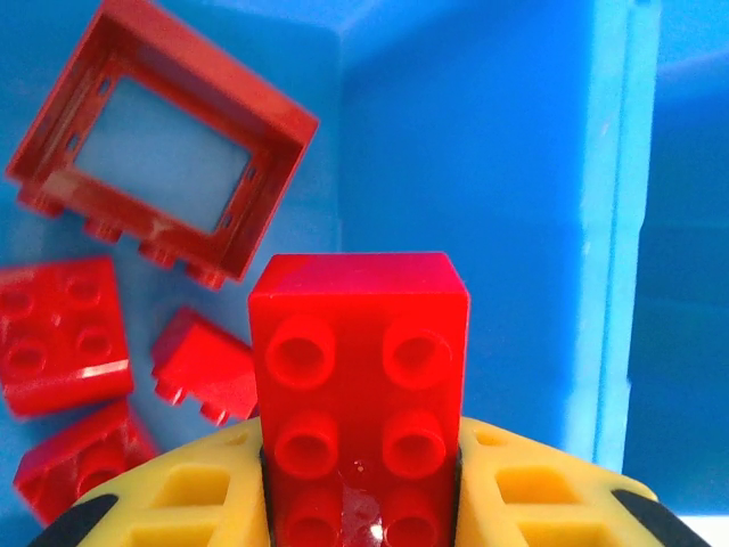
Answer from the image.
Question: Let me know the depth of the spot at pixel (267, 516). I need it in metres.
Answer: About 0.056 metres

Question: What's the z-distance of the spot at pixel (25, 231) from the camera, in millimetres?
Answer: About 135 millimetres

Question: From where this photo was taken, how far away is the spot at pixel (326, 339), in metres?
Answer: About 0.063 metres

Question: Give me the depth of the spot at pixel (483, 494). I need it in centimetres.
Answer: About 6.2 centimetres

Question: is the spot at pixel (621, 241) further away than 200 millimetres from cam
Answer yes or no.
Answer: No

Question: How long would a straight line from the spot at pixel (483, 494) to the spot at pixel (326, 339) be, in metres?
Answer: About 0.031 metres

